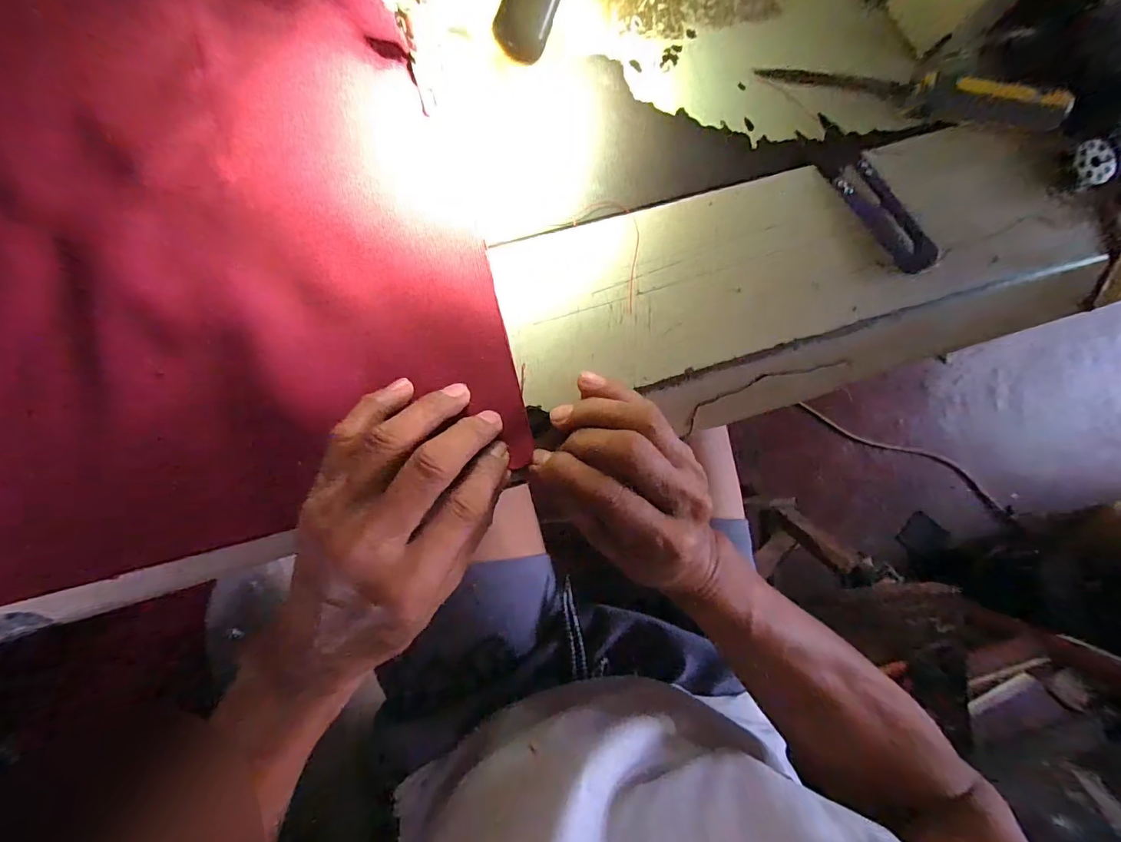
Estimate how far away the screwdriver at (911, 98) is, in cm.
25.8
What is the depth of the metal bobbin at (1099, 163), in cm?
26.5
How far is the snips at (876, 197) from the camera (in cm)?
26.0
